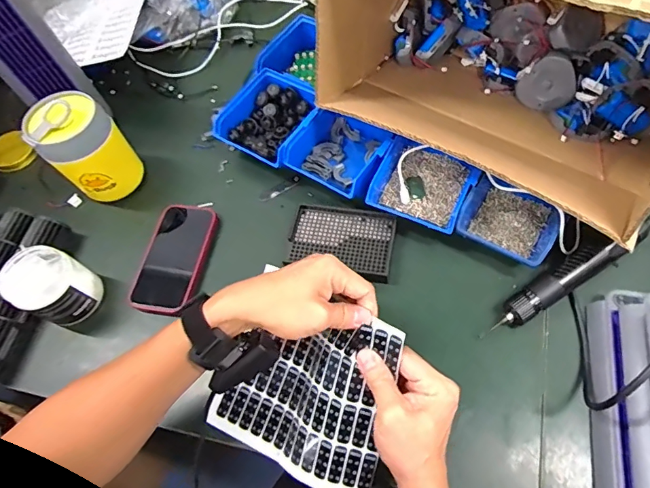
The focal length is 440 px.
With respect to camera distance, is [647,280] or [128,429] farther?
[647,280]

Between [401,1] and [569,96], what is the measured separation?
278 millimetres

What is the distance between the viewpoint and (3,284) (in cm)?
54.5

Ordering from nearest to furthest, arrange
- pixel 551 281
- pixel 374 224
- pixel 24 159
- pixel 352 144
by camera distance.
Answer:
pixel 551 281 → pixel 374 224 → pixel 352 144 → pixel 24 159

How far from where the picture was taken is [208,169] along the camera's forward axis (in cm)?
69.0

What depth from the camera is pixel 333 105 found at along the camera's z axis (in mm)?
579

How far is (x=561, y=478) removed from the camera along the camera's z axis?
0.430 m

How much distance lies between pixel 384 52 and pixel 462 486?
0.590m

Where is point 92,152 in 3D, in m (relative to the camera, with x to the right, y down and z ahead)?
(-0.299, -0.119, 0.607)

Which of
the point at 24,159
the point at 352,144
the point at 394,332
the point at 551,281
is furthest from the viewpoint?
the point at 24,159

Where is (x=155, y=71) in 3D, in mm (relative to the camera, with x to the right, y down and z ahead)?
(-295, -304, 808)

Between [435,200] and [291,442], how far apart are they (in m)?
0.342

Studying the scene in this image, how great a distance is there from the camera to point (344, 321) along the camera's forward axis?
428 mm

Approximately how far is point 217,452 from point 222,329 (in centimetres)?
79.8

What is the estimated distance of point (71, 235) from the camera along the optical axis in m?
0.655

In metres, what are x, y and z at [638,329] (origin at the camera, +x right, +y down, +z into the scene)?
(0.331, 0.090, 0.437)

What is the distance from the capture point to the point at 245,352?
442mm

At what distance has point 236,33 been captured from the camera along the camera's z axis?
825 mm

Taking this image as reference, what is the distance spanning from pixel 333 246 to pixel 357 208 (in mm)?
63

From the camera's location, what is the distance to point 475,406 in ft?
1.539

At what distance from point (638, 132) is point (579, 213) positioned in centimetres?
21.7

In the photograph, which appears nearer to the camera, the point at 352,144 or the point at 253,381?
the point at 253,381

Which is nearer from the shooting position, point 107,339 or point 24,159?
point 107,339
